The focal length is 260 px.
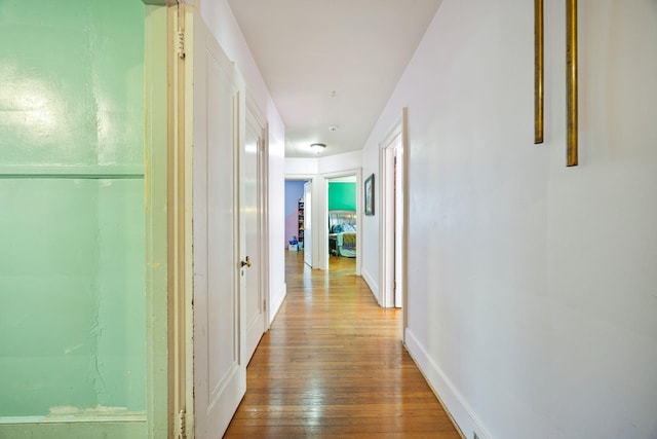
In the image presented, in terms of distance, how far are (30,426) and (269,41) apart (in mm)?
2675

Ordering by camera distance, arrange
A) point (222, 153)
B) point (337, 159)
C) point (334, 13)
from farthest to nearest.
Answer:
point (337, 159)
point (334, 13)
point (222, 153)

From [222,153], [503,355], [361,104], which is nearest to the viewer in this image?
[503,355]

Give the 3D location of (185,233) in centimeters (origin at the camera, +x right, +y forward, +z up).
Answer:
(-59, 110, -6)

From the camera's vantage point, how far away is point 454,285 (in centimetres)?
155

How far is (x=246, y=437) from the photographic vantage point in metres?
1.42

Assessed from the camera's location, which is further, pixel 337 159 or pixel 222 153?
pixel 337 159

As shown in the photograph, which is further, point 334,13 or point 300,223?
point 300,223

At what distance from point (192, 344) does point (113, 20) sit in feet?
5.06

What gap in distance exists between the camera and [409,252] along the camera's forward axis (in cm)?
236

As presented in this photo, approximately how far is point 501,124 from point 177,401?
5.86ft

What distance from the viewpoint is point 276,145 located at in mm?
3352

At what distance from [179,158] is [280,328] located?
7.17 feet

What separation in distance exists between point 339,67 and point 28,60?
1.99m

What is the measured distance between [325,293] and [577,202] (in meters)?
3.55

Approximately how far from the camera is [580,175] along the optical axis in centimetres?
78

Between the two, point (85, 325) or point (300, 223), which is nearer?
point (85, 325)

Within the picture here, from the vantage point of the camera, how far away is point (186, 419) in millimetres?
1100

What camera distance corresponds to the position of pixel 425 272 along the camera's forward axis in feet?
6.52

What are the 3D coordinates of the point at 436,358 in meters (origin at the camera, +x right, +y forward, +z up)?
(0.72, 1.76, -0.92)

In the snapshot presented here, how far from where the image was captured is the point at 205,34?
4.03 ft

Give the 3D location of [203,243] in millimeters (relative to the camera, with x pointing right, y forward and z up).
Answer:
(-572, 1215, -108)

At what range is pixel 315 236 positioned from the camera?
5.88m
